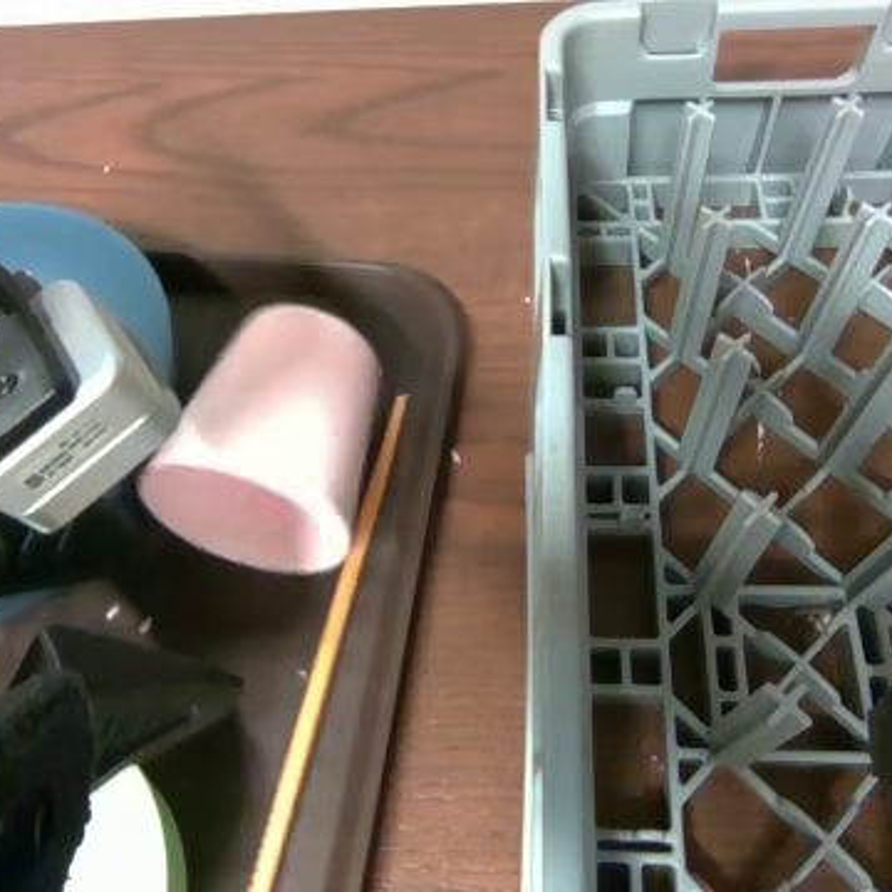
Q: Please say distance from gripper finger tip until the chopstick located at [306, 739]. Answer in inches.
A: 8.2 inches
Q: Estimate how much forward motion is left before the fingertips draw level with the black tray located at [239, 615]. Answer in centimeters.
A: 18.0 centimeters
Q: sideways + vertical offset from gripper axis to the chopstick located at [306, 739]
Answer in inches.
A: left 2.3 inches, down 5.5 inches
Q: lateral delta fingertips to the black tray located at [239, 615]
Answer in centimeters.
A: left 9.0 centimeters
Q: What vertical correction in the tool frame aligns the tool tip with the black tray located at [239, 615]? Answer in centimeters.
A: down 11.7 centimeters
